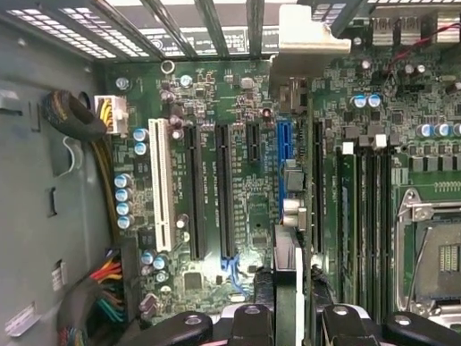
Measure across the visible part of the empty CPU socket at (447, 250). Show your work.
True size ≈ 7.6 cm
Endpoints: (447, 199), (449, 303)
Apparent size = √((449 − 447)² + (303 − 199)²) = 104 px
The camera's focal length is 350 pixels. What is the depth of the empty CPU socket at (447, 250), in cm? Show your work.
Depth = focal length × true size / apparent size = 350 × 7.6 / 104 = 25.6 cm
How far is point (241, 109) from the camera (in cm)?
23.6
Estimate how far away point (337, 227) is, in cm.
24.4
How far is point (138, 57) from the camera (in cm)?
21.8
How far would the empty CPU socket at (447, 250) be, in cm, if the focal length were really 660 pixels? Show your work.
Depth = focal length × true size / apparent size = 660 × 7.6 / 104 = 48.2 cm
